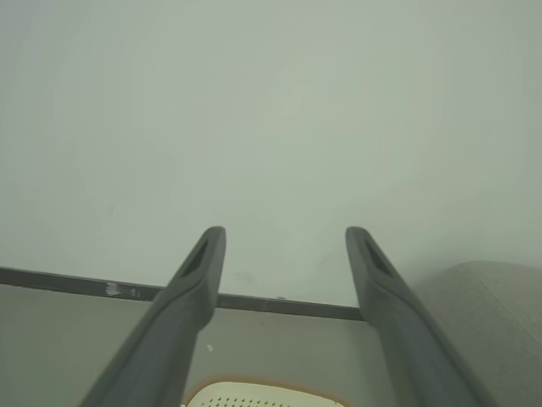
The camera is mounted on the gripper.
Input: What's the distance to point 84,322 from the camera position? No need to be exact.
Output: Estimated at 60 cm.
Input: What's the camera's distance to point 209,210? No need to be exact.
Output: About 59 cm from the camera.
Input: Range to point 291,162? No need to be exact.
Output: About 54 cm.
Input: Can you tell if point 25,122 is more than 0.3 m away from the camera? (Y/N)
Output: Y.
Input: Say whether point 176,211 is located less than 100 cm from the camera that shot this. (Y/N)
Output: Y.
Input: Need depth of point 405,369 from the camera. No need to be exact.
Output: About 6 cm from the camera.
